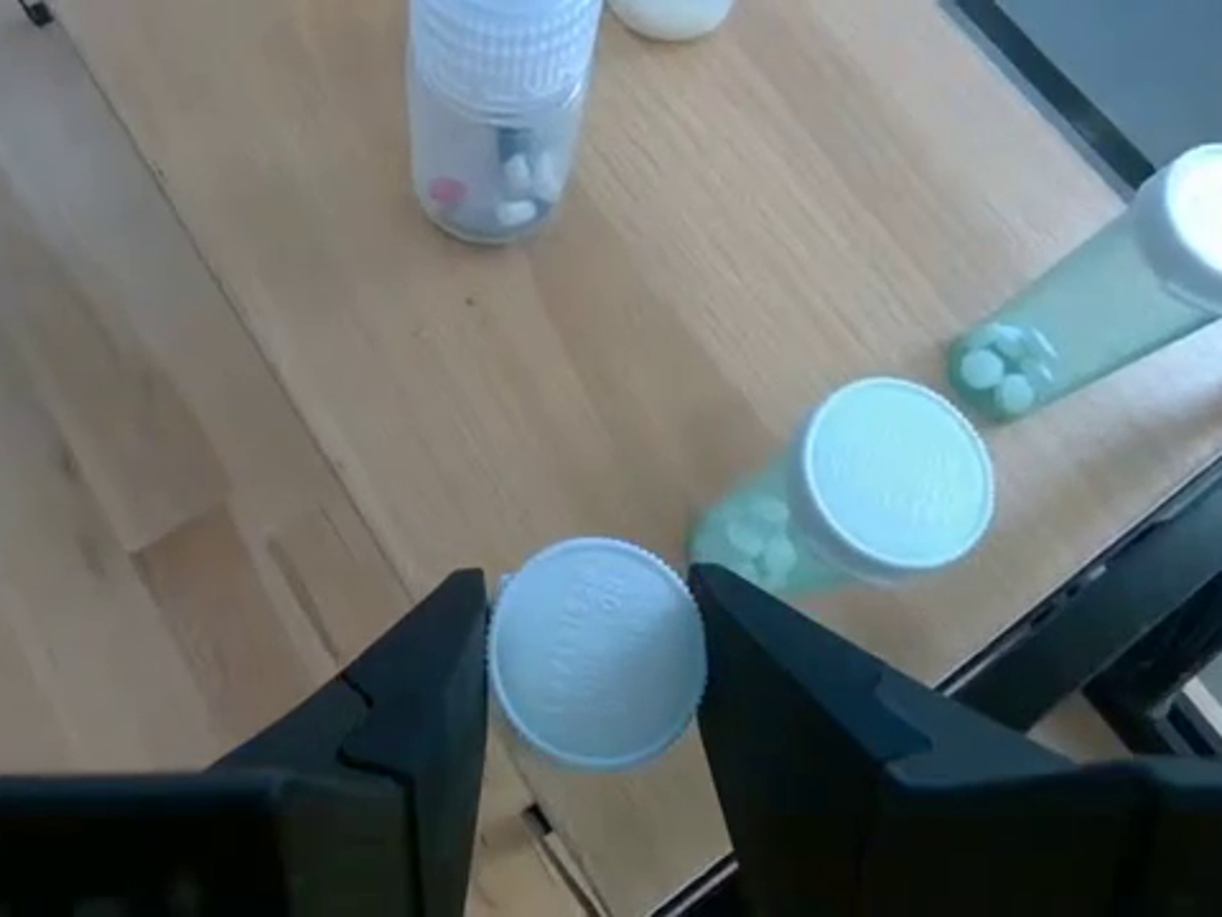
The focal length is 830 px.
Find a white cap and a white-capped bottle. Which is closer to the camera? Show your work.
White cap: at (594, 620), depth ≈ 9.9 cm
White-capped bottle: at (497, 54), depth ≈ 13.7 cm
Compare the depths: 9.9 < 13.7
Closer to the camera: white cap
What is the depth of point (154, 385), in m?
0.321
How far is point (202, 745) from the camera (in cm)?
28.3
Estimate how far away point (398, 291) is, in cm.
17.7
